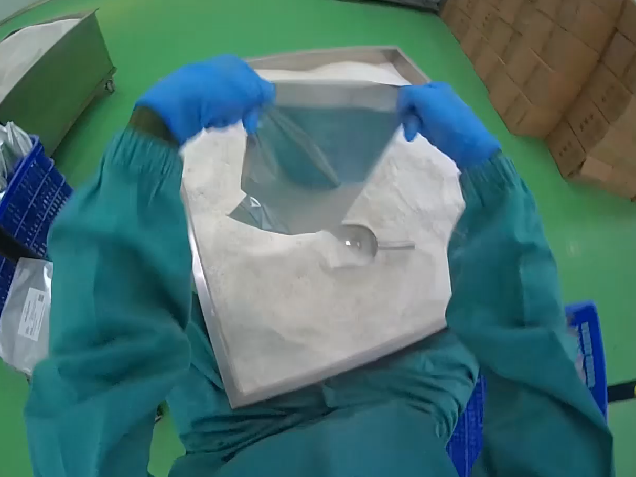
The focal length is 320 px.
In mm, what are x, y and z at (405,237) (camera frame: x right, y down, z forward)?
(188, -3, 678)

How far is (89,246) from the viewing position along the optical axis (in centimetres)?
17.3

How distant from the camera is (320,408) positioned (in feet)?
1.59

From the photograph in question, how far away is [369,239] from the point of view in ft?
2.23

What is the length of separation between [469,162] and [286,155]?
0.19 metres

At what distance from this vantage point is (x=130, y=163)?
0.18m

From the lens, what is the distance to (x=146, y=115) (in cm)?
18.8

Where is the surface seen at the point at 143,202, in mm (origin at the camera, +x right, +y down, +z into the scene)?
(-117, -25, 195)

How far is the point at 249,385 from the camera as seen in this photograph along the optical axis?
1.613 feet

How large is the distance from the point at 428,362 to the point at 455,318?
0.25 meters

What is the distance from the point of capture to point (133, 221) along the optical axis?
18.8cm

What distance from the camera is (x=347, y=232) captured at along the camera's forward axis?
2.218 ft

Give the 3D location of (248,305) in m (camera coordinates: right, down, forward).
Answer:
(-0.118, 0.116, 0.539)

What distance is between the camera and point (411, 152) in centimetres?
65.0

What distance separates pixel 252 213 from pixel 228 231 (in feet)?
0.49
